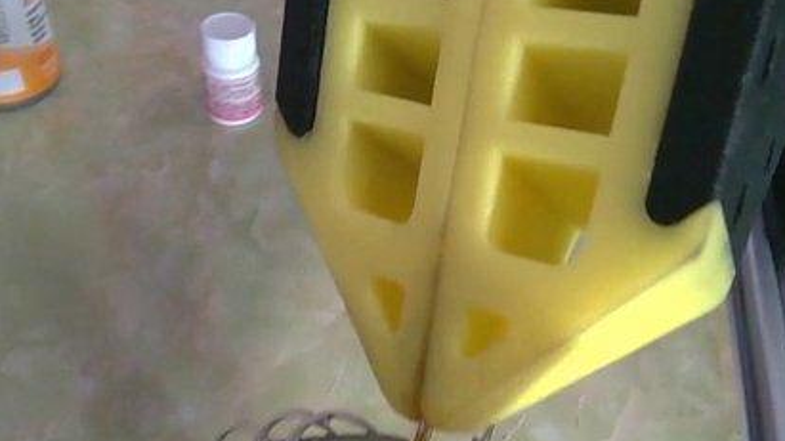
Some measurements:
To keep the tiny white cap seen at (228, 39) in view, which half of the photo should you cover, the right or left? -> right
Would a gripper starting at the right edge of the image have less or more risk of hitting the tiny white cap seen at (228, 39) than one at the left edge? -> less
